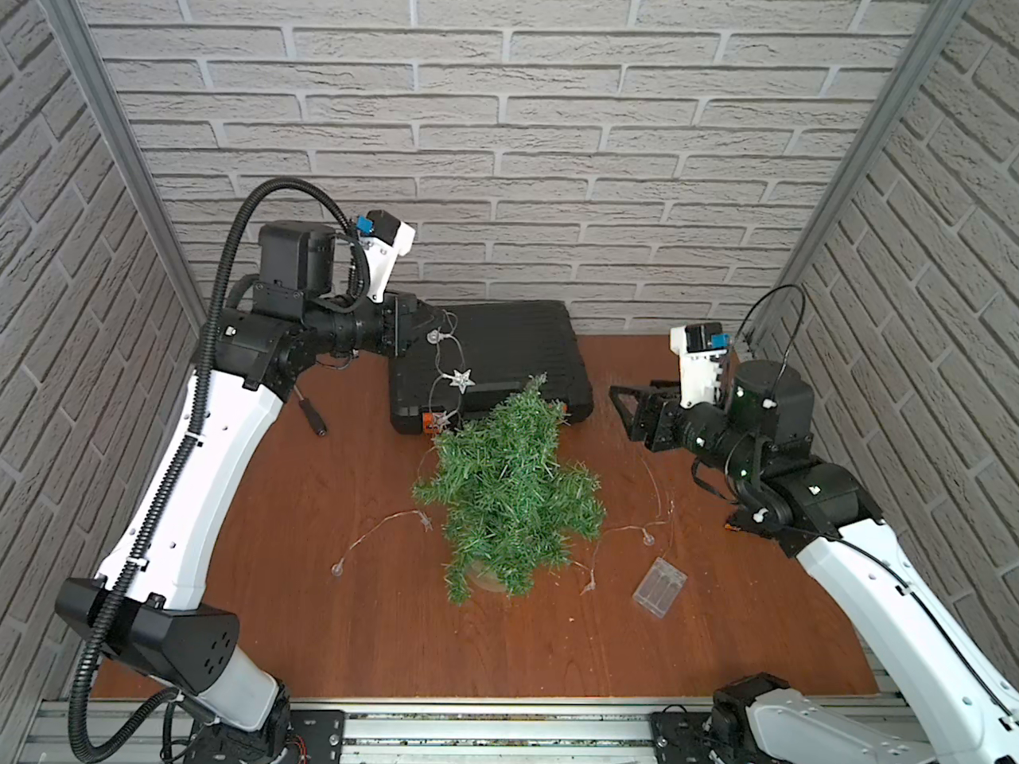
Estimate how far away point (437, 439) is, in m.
0.727
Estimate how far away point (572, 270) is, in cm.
115.3
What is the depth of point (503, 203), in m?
1.035
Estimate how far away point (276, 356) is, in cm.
46.7
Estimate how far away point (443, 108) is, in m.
0.902
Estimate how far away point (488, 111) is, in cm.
90.5
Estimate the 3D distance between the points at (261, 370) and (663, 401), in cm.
41.5
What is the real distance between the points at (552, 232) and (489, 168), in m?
0.181
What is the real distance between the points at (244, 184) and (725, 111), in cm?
80.2
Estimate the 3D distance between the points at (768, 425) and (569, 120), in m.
0.613
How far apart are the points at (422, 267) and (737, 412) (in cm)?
73.7
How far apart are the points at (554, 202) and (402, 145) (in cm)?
28.6
